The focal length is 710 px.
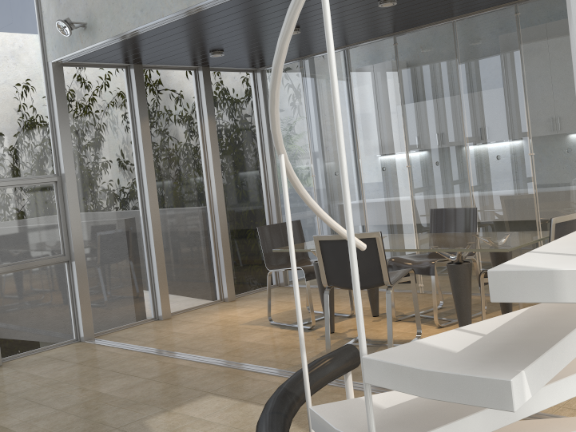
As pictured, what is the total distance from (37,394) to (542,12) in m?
5.17

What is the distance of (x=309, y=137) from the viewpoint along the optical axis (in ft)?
26.8

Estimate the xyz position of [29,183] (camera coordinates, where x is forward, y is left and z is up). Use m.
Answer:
(6.57, 2.39, 0.30)

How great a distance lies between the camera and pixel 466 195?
6914 millimetres

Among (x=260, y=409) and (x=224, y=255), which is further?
(x=224, y=255)

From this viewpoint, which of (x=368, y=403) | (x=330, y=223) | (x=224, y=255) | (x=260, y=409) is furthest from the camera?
(x=224, y=255)

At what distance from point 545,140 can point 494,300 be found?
5377 millimetres

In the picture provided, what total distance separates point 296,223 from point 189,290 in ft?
5.44

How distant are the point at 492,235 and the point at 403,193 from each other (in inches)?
74.5

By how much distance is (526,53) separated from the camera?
6.25 m

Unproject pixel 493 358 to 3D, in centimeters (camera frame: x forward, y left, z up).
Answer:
(143, -41, -28)

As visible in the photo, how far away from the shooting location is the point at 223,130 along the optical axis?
8311 millimetres

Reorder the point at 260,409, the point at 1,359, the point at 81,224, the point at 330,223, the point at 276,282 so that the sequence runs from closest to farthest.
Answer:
the point at 330,223
the point at 260,409
the point at 1,359
the point at 81,224
the point at 276,282

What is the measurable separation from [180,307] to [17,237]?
200cm

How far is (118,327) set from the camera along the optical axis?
723 centimetres

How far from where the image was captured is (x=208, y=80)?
26.3ft

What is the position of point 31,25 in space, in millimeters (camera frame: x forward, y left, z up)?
(6656, 2432, 1803)

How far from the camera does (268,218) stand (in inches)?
346

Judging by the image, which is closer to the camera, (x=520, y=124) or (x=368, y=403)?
(x=368, y=403)

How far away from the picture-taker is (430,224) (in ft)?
21.5

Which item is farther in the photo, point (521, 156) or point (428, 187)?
point (428, 187)

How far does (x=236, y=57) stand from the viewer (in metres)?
7.57

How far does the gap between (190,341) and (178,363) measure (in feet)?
2.42
